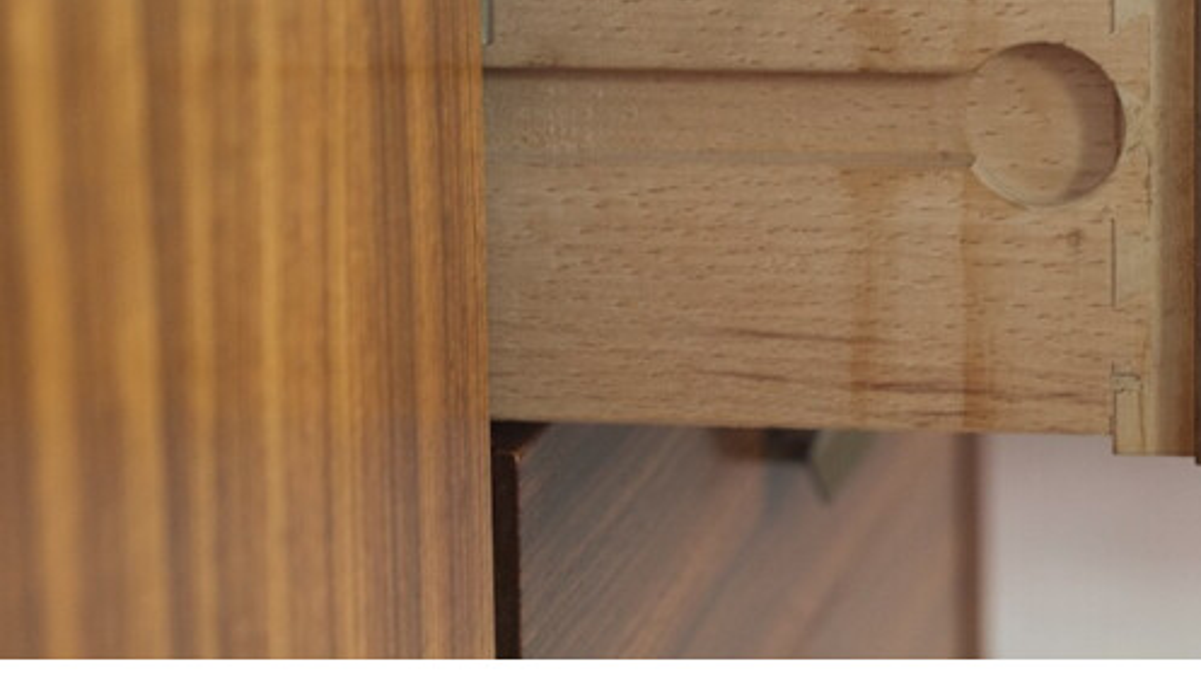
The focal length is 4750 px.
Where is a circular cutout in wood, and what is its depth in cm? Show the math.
Location: (1042, 124)
Edge pixels: (1004, 49), (1081, 194)
Apparent span = √((1081 − 1004)² + (194 − 49)²) = 164 px
Real span ≈ 3.6 cm
Depth = focal length × real span / apparent span = 4750 × 3.6 / 164 = 104.3 cm
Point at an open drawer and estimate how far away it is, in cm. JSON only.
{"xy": [943, 56], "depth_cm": 104.1}
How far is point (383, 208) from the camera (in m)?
0.998
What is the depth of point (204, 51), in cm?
91.2
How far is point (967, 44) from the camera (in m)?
1.040
